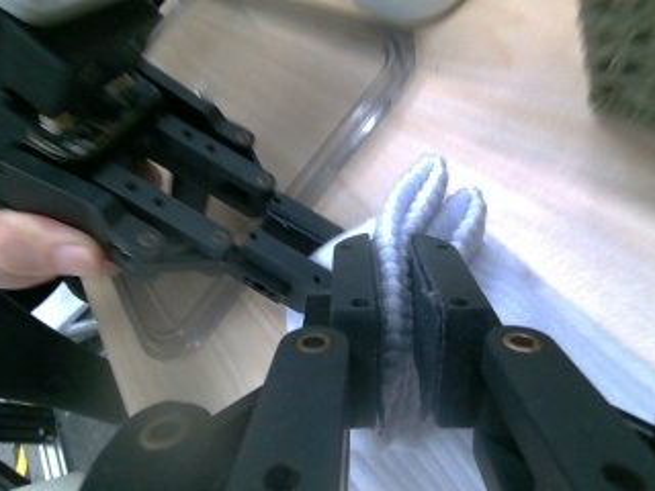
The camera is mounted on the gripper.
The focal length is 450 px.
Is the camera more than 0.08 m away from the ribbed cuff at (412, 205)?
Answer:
Yes.
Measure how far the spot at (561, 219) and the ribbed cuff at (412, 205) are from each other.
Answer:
~0.066 m.
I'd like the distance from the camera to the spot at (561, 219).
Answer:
~0.144 m.
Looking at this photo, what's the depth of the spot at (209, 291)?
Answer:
~0.218 m.
